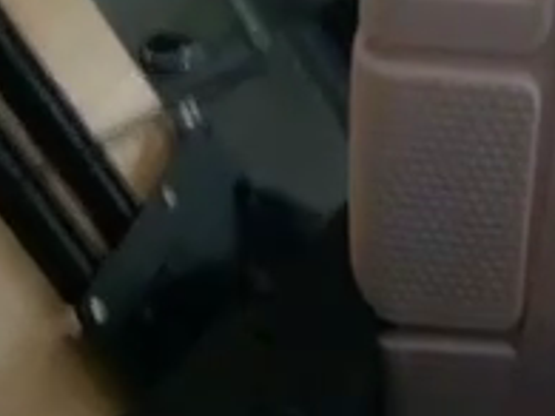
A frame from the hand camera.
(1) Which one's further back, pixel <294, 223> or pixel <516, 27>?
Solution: Pixel <294, 223>.
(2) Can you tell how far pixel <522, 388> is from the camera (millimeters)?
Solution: 79mm.
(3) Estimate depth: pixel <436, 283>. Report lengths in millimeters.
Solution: 77mm.
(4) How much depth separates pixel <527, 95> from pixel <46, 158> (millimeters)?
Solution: 398mm.
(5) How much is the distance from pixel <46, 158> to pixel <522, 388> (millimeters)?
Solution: 414mm.
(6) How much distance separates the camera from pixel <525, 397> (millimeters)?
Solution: 79mm.
